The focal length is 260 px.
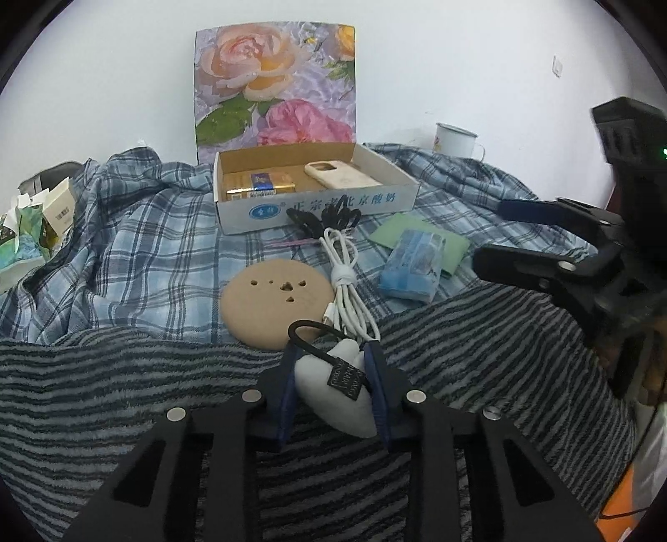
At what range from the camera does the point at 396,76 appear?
431 millimetres

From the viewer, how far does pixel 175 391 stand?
9.7 cm

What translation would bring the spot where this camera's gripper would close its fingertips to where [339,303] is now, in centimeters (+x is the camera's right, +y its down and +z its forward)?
(0.4, -2.1, 3.2)

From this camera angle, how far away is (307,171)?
0.364 metres

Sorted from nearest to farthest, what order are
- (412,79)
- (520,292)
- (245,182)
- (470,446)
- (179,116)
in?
(470,446), (520,292), (245,182), (179,116), (412,79)

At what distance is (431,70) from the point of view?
432mm

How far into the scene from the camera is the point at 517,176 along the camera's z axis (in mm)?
759

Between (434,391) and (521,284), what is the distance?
0.073m

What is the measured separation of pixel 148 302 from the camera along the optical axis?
0.179 metres

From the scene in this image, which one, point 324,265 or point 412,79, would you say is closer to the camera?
point 324,265

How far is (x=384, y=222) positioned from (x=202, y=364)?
0.243 metres

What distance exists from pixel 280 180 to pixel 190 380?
0.865 feet

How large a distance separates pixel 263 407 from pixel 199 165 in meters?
0.408

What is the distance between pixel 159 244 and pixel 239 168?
0.188m

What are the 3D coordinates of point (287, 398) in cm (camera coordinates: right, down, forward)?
(-1.6, 4.1, 8.1)

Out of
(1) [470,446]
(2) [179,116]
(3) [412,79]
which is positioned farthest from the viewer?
(3) [412,79]

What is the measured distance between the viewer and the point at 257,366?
0.127 m

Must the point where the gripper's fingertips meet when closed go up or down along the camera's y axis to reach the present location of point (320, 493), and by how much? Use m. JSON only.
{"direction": "down", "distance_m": 0.055}

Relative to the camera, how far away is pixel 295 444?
97 millimetres

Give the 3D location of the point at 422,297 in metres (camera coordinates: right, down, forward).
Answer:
(0.066, 0.012, 0.184)

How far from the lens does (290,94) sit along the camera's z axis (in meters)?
0.360

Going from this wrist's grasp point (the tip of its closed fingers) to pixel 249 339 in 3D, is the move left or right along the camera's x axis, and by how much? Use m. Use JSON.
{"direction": "left", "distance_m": 0.051}

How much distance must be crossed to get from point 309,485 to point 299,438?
2.3 cm

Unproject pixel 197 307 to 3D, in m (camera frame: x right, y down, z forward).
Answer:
(-0.106, 0.021, 0.179)

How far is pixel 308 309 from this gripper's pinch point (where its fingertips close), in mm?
43

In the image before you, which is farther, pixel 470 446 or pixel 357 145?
pixel 357 145
